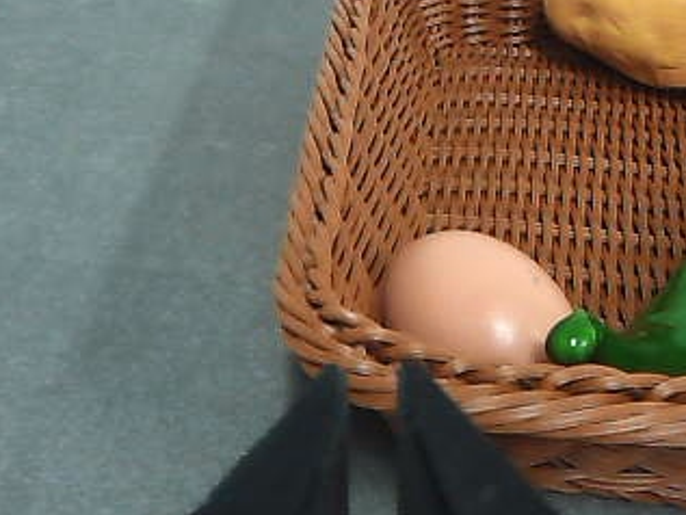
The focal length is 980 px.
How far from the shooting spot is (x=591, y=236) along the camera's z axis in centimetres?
32.7

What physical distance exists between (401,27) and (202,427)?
18.9 centimetres

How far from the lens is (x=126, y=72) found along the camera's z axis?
1.351 feet

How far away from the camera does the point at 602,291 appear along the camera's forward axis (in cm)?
30.5

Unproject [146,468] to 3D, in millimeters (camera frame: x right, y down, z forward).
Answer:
(-50, 53, 258)

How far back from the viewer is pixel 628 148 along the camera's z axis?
370 millimetres

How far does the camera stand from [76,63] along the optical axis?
1.365 ft

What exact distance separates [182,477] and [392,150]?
0.404ft

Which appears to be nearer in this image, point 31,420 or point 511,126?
point 31,420

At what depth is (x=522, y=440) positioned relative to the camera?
0.227m

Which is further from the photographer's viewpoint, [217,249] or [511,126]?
[511,126]

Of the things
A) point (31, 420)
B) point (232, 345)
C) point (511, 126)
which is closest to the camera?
point (31, 420)

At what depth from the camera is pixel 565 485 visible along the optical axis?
0.821 feet

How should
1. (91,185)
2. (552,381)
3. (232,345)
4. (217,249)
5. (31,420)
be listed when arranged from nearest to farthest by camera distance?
(552,381), (31,420), (232,345), (217,249), (91,185)

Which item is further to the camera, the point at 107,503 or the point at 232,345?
the point at 232,345

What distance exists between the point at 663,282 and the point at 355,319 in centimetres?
13.7

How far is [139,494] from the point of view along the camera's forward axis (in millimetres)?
252

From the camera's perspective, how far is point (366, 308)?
0.843 feet

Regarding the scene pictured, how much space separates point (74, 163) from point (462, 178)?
0.140 m

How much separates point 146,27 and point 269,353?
0.215 m

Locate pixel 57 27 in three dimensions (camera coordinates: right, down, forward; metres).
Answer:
(-0.129, -0.104, 0.440)

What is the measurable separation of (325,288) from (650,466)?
0.087 meters

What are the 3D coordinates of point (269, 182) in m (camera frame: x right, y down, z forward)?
(-0.027, -0.027, 0.356)
